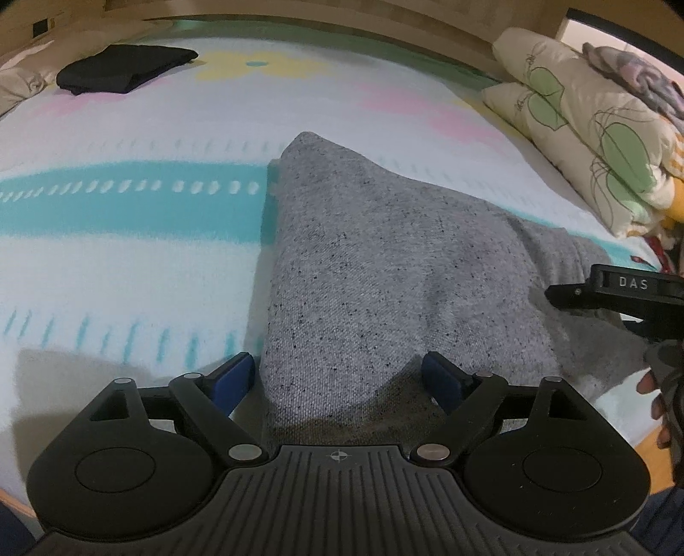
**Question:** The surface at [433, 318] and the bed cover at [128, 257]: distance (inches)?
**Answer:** The distance is about 7.3 in.

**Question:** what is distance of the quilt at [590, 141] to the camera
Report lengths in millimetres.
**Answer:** I'd estimate 397 mm.

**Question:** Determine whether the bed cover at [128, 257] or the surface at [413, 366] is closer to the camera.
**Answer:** Should be the surface at [413, 366].

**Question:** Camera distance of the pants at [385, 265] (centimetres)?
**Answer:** The camera is 16.9 cm from the pants at [385, 265].

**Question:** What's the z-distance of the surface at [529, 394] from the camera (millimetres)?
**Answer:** I'd estimate 82 mm.

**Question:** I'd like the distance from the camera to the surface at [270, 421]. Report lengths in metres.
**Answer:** Somewhere near 0.120 m.

